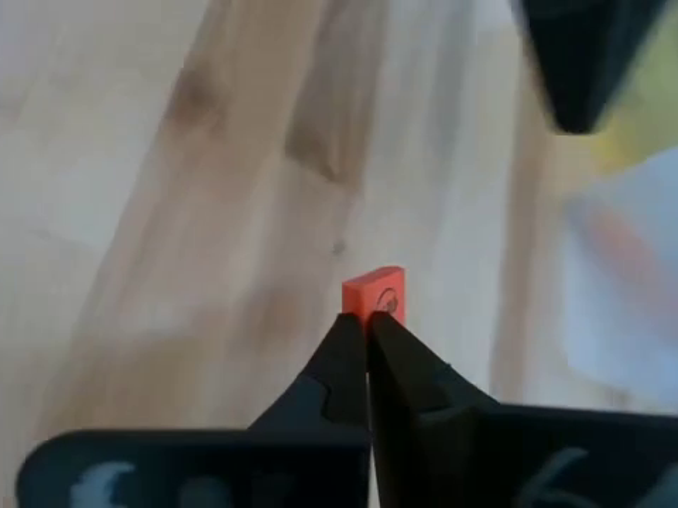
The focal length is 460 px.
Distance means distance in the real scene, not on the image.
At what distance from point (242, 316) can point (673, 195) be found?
0.218m

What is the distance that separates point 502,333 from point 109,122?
196 millimetres

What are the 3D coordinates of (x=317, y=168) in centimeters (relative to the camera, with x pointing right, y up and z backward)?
(-0.9, 3.4, -18.1)

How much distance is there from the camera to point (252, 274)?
156 mm

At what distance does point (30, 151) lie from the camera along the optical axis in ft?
0.398

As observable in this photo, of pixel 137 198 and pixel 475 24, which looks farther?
pixel 475 24

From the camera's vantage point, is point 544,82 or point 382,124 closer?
point 544,82

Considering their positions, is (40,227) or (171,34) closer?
(40,227)

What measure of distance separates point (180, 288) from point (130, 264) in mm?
17

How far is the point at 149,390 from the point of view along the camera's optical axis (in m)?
0.130

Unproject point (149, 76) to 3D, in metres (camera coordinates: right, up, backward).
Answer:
(-0.062, 0.058, -0.146)

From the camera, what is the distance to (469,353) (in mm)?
216

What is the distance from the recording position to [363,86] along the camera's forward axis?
0.204 meters

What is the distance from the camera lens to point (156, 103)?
14.5 cm

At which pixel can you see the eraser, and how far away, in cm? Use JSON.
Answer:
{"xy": [375, 306], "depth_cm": 10.9}

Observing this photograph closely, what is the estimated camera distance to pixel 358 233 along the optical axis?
188 millimetres

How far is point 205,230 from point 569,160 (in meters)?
0.250

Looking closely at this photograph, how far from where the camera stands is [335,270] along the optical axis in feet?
0.584
